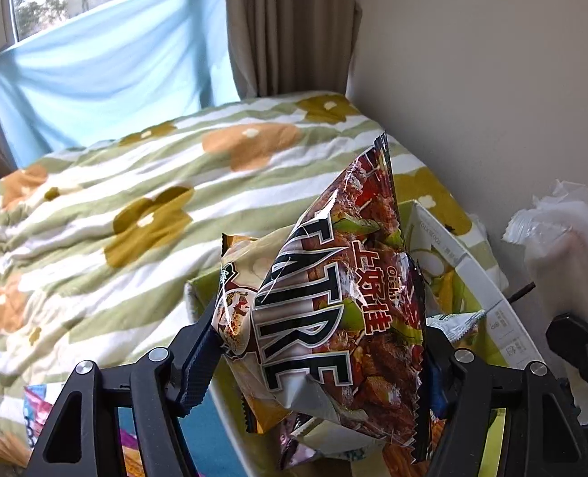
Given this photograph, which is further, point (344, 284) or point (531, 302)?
point (531, 302)

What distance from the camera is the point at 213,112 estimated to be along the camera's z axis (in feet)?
3.095

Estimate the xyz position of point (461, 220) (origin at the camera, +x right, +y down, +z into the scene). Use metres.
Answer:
(0.422, -0.043, 0.611)

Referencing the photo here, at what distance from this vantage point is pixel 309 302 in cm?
8.2

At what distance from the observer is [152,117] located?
1052 millimetres

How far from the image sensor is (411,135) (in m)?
0.886

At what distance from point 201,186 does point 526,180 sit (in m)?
0.850

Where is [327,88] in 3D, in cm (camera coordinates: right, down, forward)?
(14.7, -70.1, 115.4)

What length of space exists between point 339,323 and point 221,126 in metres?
0.866

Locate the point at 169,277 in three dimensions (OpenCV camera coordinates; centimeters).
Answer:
(-24.8, 7.9, 51.1)

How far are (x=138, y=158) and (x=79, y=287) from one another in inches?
17.07

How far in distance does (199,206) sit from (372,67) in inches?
33.91

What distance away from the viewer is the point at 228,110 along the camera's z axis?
0.948m

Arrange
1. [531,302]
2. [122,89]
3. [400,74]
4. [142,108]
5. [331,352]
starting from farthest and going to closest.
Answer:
[142,108], [122,89], [400,74], [531,302], [331,352]

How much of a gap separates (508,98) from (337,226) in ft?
2.398

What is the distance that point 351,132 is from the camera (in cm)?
81.8

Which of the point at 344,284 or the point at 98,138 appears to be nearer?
the point at 344,284

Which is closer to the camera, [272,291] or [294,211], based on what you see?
[272,291]

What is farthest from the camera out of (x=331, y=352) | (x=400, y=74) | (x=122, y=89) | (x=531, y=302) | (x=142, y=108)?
(x=142, y=108)

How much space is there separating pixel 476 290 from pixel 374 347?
0.666 ft

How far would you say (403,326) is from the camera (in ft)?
0.246

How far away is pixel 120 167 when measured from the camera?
2.388ft

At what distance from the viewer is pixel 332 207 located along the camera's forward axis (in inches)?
3.63
